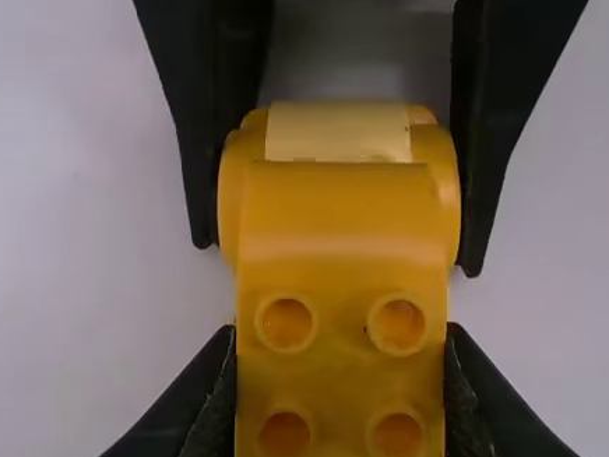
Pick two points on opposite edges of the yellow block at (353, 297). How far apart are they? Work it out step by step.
Physical size ≈ 3.2 cm
Opposite edges: (238, 297), (446, 297)
Apparent size = 446 - 238 = 208 px
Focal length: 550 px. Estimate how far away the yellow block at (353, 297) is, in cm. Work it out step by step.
Distance from the camera = focal length * physical size / apparent size = 550 * 3.2 / 208 = 8.5 cm
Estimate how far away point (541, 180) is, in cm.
16.1
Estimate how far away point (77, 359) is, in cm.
14.5
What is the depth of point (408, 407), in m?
0.080
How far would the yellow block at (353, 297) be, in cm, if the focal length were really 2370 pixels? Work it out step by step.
Distance from the camera = focal length * physical size / apparent size = 2370 * 3.2 / 208 = 36.5 cm
